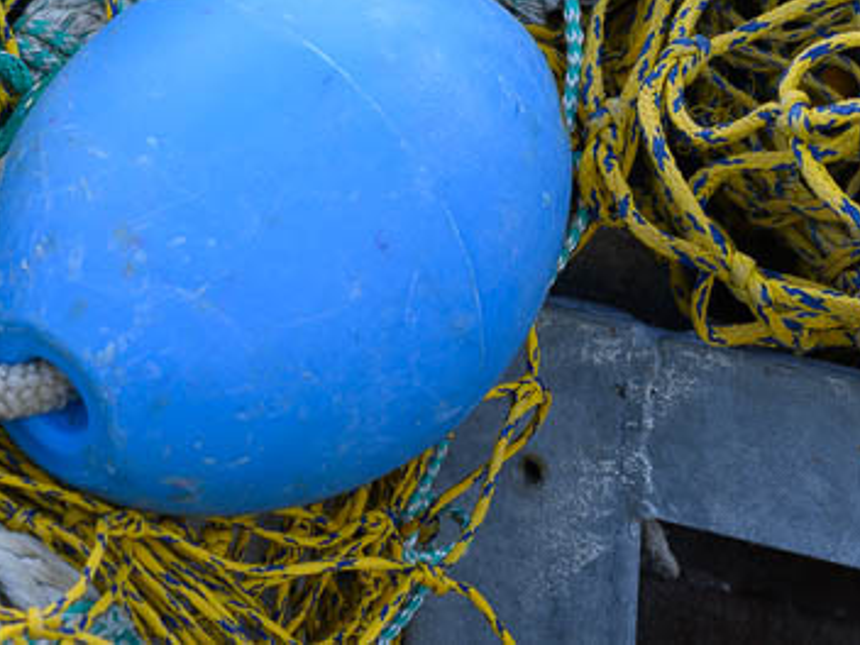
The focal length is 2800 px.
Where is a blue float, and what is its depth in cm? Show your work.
Position in the image: (277, 233)
Edge pixels: (13, 433), (526, 37)
Size in pixels = √((526 − 13)² + (433 − 37)²) = 648 px
Real size ≈ 15.3 cm
Depth = focal length × real size / size in pixels = 2800 × 15.3 / 648 = 66.1 cm
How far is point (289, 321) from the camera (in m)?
0.648
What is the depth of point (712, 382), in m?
0.802
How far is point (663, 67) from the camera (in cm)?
73.9
